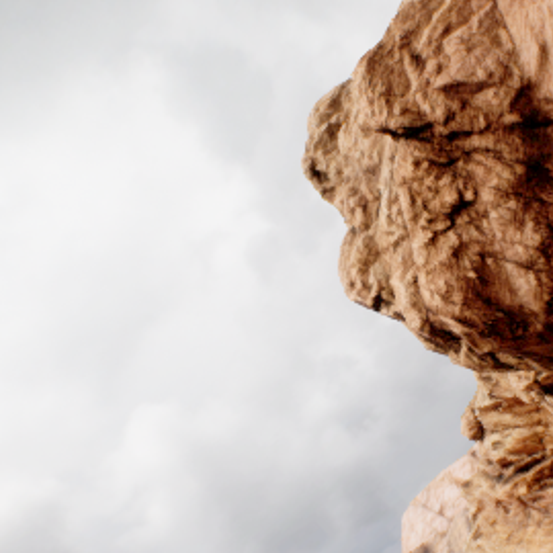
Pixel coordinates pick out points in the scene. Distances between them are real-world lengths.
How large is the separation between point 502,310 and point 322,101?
2033 cm

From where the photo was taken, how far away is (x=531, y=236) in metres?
18.4

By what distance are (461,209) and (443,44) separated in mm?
5068

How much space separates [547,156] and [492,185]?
1808 millimetres

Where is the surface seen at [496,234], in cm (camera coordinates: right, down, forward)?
(693, -128, 1929)

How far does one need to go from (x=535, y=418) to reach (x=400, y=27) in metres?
44.2

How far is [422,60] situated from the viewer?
20317 mm

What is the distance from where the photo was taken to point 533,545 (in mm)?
63614

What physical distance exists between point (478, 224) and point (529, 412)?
136 feet

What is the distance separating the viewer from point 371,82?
21.3 metres

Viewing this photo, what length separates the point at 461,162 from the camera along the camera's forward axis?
65.7 feet

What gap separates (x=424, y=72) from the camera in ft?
66.2

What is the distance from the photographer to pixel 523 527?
65.1 metres

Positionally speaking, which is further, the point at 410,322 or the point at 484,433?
the point at 484,433

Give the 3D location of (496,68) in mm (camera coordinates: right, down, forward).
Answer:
(6544, -5987, 18416)

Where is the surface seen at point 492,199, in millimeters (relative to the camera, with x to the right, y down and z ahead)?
(6742, -2319, 19179)

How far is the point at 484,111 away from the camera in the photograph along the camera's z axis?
18.8 metres

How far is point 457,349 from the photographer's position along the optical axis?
87.5 feet

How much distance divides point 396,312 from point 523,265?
6.69 m
